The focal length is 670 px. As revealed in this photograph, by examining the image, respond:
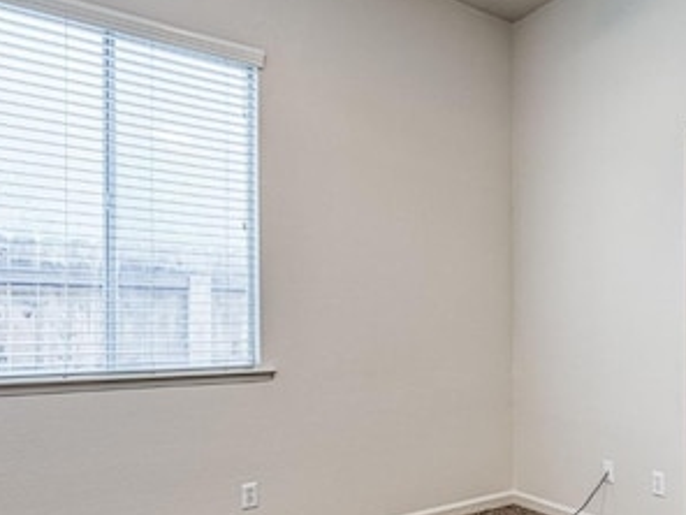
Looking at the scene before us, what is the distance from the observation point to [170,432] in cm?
296

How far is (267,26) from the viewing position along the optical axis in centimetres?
336

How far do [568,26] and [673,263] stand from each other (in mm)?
1501

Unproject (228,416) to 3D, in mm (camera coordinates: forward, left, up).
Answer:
(3080, 498, -724)

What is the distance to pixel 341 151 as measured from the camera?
11.4 feet

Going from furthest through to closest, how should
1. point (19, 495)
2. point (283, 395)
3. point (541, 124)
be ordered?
point (541, 124), point (283, 395), point (19, 495)

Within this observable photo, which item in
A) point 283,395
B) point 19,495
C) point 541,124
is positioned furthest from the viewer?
point 541,124

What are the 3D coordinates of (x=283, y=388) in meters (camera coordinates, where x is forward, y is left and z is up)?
(3.22, 0.26, -0.63)

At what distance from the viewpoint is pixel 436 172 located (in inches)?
148

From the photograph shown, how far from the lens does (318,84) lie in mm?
3452

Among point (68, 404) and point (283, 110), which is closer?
point (68, 404)

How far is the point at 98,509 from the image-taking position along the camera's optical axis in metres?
2.80

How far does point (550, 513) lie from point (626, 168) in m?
1.96

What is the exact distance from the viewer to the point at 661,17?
3.13 metres

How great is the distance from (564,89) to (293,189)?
1.61 metres

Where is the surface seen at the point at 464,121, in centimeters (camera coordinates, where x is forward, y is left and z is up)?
(389, -72, 77)

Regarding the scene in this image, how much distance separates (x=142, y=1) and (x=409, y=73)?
1310 mm

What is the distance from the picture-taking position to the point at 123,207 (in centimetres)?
300

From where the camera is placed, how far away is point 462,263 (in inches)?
150

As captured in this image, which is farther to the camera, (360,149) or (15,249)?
(360,149)

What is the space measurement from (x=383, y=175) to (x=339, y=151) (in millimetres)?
264

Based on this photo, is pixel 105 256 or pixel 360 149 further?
pixel 360 149

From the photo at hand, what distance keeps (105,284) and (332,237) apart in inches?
40.9
